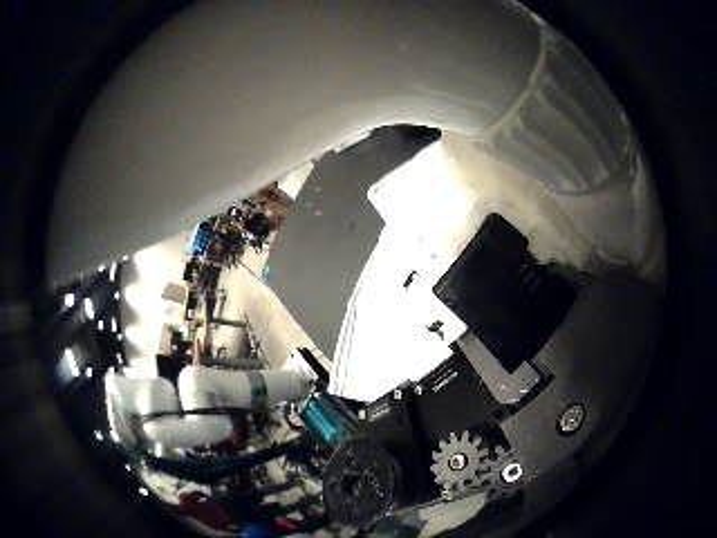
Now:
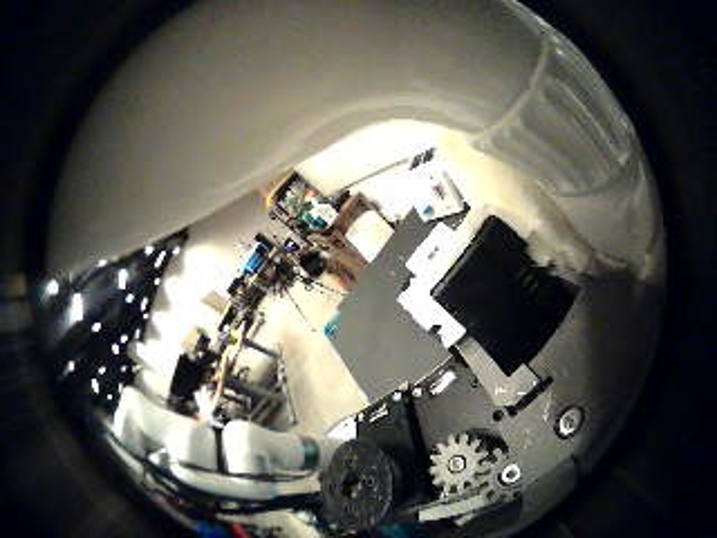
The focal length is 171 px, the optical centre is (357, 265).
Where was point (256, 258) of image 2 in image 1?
[202, 235]
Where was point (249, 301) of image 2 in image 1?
[207, 281]
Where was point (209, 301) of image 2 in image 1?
[169, 295]
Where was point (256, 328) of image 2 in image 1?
[220, 305]
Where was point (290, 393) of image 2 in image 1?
[265, 355]
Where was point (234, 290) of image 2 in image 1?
[189, 275]
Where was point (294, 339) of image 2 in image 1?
[255, 303]
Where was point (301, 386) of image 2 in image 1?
[273, 345]
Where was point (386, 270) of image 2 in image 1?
[304, 203]
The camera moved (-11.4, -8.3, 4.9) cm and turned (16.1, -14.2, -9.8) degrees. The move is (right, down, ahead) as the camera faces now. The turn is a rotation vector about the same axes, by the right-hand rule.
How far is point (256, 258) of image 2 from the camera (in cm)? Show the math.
Same point in image 1: (202, 235)
Lens distortion: too large to triangulate
Depth: about 399.6 cm
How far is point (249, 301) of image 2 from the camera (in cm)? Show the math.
Same point in image 1: (207, 281)
Lens distortion: too large to triangulate
Depth: about 445.6 cm
